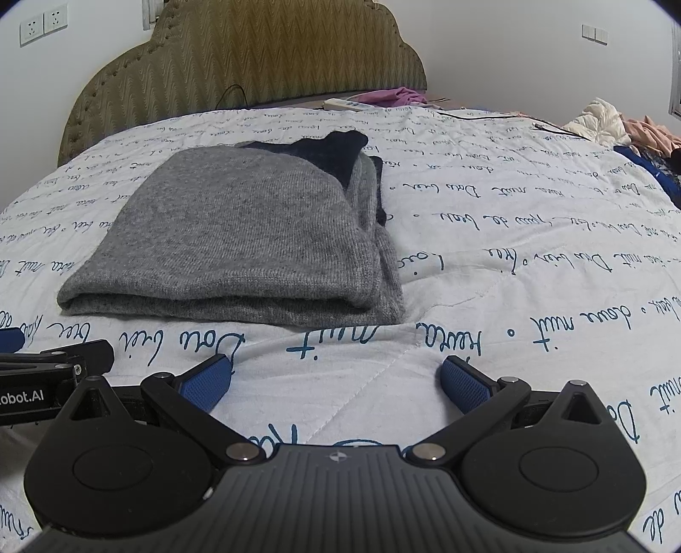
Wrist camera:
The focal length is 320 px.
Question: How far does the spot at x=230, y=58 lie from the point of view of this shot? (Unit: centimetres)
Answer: Maybe 86.0 cm.

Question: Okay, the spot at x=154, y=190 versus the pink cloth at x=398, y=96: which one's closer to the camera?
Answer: Going with the spot at x=154, y=190.

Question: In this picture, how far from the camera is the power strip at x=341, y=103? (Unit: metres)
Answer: Roughly 0.869 m from the viewpoint.

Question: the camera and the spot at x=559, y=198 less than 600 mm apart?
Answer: Yep

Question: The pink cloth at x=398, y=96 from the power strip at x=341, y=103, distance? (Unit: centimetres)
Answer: They're about 19.1 cm apart.

